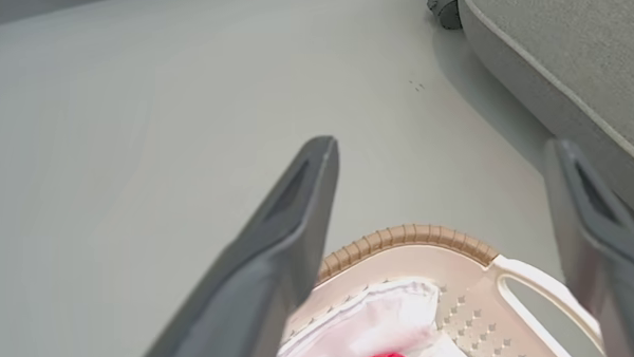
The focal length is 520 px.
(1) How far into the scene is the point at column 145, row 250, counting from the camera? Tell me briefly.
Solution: Roughly 0.451 m from the viewpoint.
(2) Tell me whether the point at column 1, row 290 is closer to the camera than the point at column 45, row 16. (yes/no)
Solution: yes
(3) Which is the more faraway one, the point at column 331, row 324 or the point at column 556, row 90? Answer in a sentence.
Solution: It's the point at column 556, row 90.
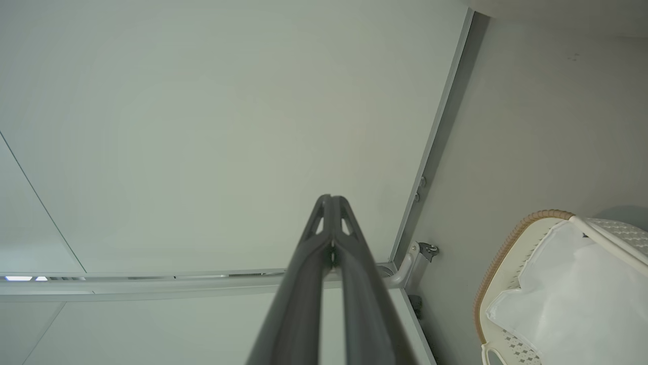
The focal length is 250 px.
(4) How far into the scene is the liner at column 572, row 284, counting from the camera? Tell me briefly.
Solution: Roughly 0.373 m from the viewpoint.
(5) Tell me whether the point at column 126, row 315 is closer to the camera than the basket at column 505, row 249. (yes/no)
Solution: no
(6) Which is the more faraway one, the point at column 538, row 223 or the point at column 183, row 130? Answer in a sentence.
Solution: It's the point at column 183, row 130.
